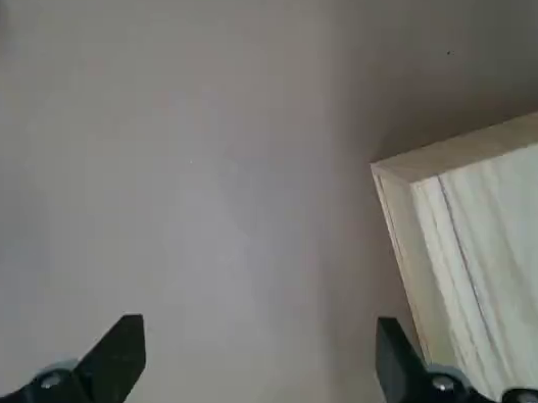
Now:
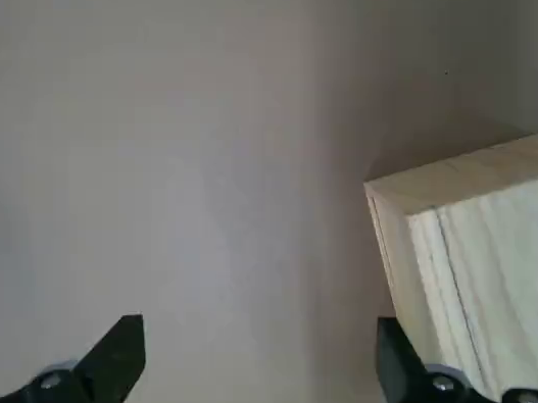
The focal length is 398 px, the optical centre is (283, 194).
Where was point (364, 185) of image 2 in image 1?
[371, 165]
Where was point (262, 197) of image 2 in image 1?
[270, 181]
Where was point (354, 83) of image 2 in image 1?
[357, 66]
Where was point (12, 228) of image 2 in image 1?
[31, 218]
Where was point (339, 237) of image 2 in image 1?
[347, 219]
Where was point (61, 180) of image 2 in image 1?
[76, 170]
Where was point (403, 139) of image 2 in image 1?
[407, 119]
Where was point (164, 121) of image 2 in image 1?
[173, 110]
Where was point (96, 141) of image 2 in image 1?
[109, 131]
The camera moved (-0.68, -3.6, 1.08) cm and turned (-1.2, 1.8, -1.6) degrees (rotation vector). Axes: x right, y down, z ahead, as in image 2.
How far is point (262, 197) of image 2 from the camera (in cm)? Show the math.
In image 1: (270, 181)
Lens distortion: small
Corrected for the turn = (270, 181) rotated by (1.2, -1.8, 1.6) degrees = (258, 172)
Disparity in y = 172 - 197 = -25 px
Pixels from centre = 172 - 194 = -22 px
Depth = (focal length · move down - pixels from centre · move ahead) / disparity = (398 · (-3.6) - (-22) · 1.08) / (-25) = (-1432.8 - (-23.76)) / (-25) = -1409.04 / (-25) = 56.4 cm
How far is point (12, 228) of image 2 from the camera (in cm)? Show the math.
In image 1: (31, 218)
Lens distortion: small
Corrected for the turn = (31, 218) rotated by (1.2, -1.8, 1.6) degrees = (13, 203)
Disparity in y = 203 - 228 = -25 px
Pixels from centre = 203 - 194 = 9 px
Depth = (focal length · move down - pixels from centre · move ahead) / disparity = (398 · (-3.6) - 9 · 1.08) / (-25) = (-1432.8 - 9.72) / (-25) = -1442.52 / (-25) = 57.7 cm
